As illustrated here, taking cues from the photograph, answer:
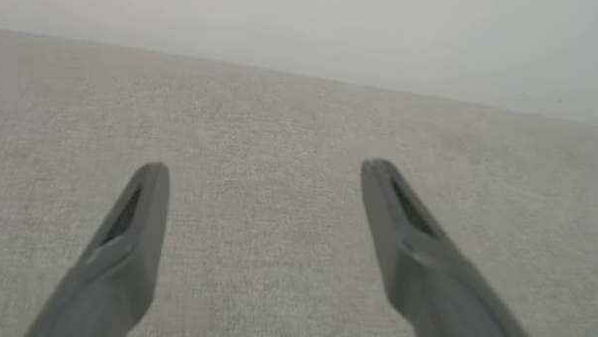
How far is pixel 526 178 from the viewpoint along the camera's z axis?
37.8 centimetres

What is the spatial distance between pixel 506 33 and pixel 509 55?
3.7 centimetres

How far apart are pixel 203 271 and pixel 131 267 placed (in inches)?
6.23

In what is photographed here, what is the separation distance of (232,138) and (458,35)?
42.7 cm

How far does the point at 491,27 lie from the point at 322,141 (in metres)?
0.41

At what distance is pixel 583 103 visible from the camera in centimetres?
76.5

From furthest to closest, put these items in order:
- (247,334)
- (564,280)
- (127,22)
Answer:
(127,22) → (564,280) → (247,334)

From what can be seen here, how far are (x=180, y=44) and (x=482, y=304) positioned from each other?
1.735 ft

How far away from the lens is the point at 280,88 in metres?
0.40

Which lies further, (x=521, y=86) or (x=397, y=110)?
(x=521, y=86)

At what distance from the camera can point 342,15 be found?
572mm

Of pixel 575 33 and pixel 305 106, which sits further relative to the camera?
pixel 575 33

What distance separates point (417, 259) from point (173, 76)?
324 millimetres

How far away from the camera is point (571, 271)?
1.006ft

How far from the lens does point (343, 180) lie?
316 millimetres

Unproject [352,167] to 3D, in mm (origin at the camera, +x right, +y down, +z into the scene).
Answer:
(34, -2, 328)

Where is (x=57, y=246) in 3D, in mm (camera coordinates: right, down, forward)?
(-112, 36, 225)

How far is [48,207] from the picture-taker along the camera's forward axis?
0.24 meters

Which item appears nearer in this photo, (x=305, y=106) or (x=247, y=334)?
(x=247, y=334)

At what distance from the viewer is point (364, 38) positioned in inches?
23.67

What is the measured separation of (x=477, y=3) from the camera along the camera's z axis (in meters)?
0.61

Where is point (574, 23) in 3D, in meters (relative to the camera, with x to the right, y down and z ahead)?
(0.375, -0.198, 0.661)

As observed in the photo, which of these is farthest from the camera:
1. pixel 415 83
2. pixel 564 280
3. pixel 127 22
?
pixel 415 83
